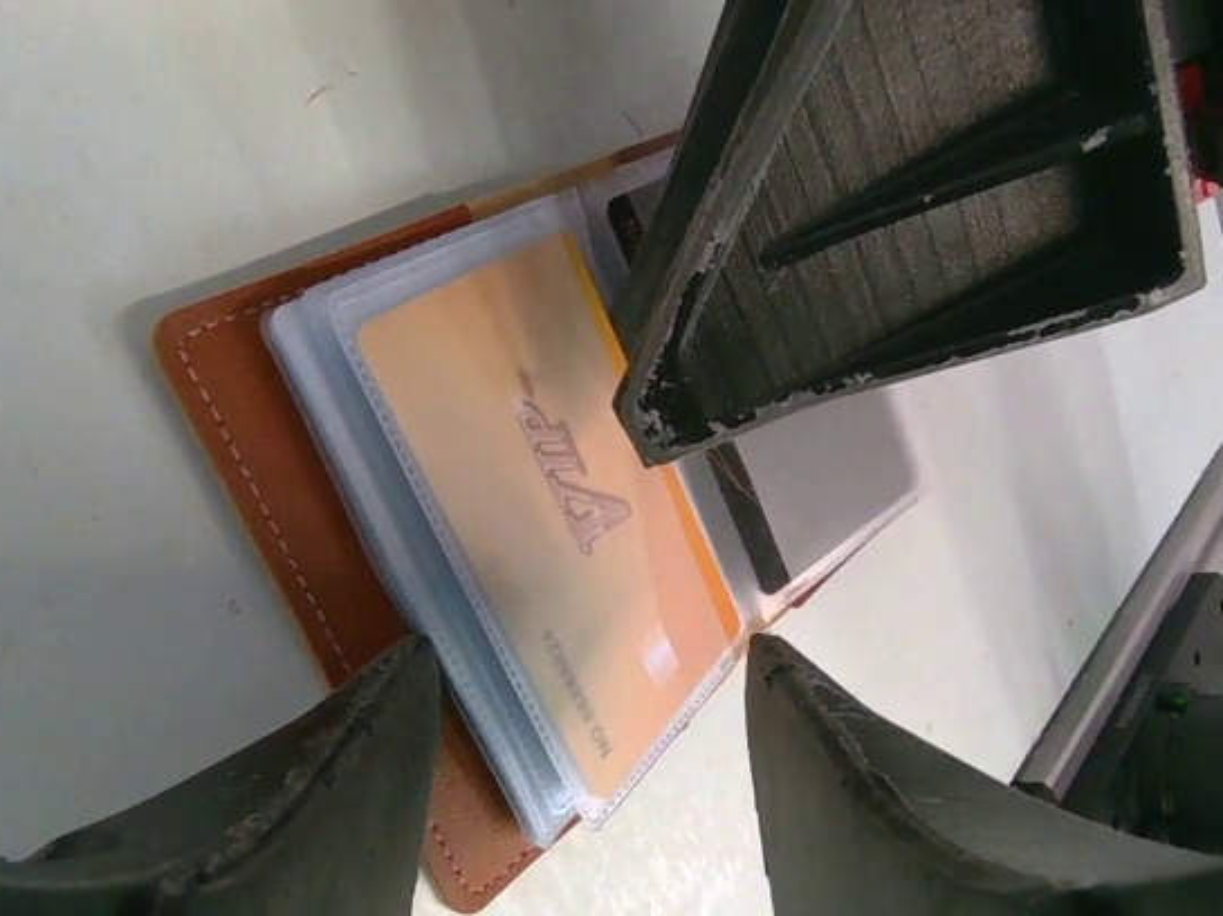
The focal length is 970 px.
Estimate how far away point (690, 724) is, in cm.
19.9
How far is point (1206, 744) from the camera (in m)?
0.320
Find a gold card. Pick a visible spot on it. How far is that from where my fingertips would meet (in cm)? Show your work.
Where the fingertips would meet: pixel (589, 657), depth ≈ 14.9 cm
Gold card: pixel (492, 358), depth ≈ 15.7 cm
Ahead = object depth − fingertip depth = 15.7 − 14.9 = 0.8 cm
Right of the fingertips ≈ -1.6 cm
Down from the fingertips ≈ -4.8 cm
Straight-line distance = √(ahead² + right² + down²) = √(0.8² + (-1.6)² + (-4.8)²) = 5.1 cm
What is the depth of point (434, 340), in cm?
14.9
